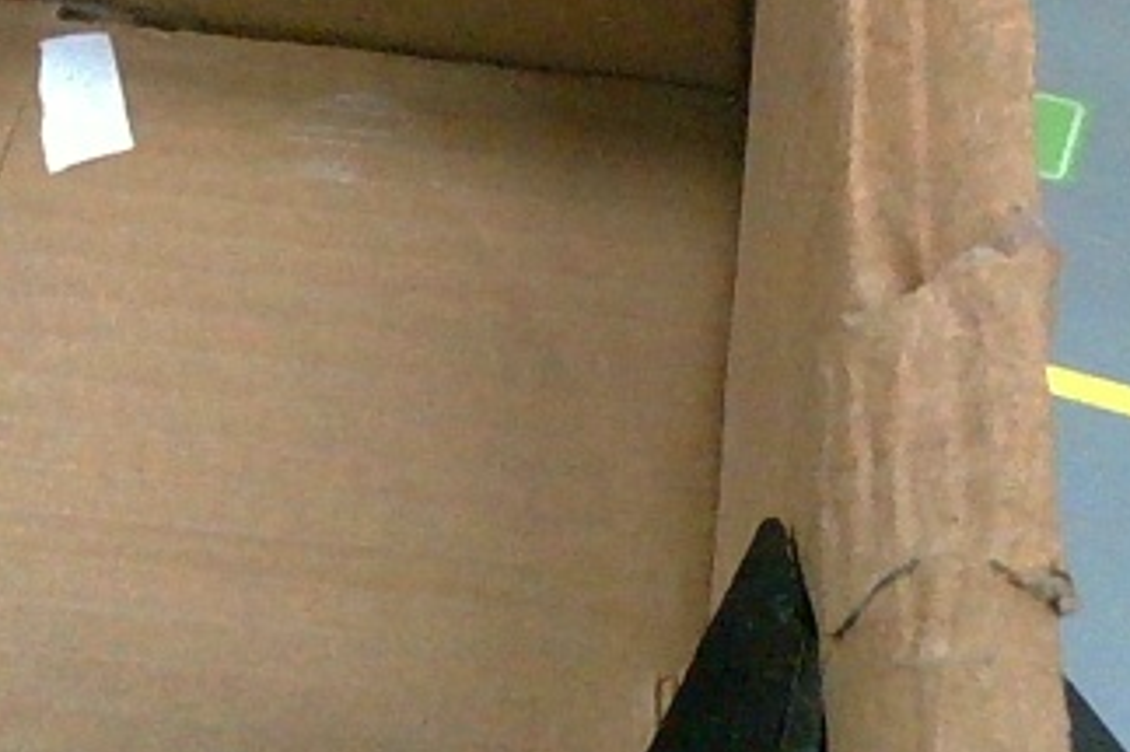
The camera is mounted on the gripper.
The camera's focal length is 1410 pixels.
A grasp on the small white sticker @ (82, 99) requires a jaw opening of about 1.7 cm.
